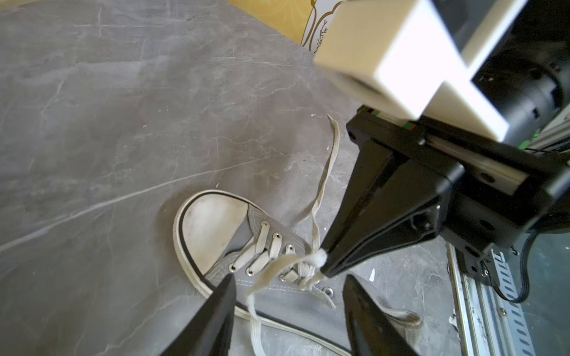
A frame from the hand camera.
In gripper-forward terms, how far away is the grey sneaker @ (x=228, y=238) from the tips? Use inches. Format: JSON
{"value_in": 2.9}
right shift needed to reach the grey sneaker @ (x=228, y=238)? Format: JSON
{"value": false}
